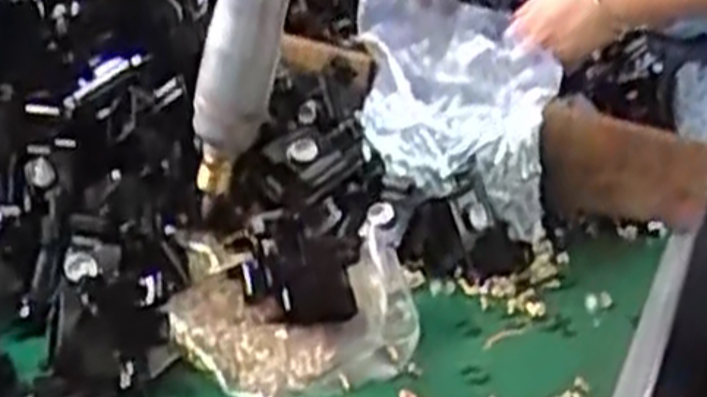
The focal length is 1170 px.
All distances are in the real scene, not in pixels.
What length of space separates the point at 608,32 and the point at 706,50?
9.9cm

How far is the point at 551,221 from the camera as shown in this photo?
979mm

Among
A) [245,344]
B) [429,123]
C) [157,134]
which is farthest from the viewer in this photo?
[429,123]

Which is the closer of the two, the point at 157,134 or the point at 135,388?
the point at 135,388

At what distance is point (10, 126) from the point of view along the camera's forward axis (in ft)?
2.47

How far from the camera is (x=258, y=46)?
0.67 meters

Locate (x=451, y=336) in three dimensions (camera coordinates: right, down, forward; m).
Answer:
(0.064, 0.090, 0.766)

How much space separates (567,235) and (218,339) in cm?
39.4

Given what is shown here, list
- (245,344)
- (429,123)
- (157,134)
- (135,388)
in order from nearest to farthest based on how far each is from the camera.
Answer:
(135,388), (245,344), (157,134), (429,123)

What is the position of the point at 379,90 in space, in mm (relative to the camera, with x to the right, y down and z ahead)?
(22, -90, 982)

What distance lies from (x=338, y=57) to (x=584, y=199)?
0.24 m

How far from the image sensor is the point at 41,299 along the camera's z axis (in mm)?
697

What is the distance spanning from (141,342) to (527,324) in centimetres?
27.7

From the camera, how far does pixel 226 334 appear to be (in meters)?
0.71

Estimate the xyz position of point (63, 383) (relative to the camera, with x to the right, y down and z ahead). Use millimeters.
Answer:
(-155, 99, 619)

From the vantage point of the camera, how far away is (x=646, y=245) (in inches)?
38.91

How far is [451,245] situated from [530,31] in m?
0.31

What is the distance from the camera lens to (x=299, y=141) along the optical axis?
2.836 feet

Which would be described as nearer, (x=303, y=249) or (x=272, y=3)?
(x=272, y=3)

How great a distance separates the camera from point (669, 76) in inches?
45.81

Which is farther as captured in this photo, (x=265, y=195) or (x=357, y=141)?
(x=357, y=141)

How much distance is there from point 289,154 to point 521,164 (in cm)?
18.0

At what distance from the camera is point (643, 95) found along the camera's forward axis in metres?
1.19
